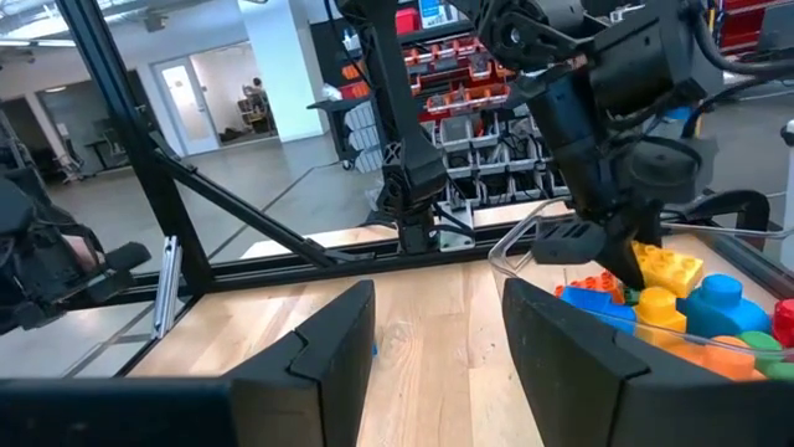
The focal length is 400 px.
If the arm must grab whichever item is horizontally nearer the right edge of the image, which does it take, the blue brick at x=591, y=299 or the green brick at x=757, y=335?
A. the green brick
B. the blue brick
A.

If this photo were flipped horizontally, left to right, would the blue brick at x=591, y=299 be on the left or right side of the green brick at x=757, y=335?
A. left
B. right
B.

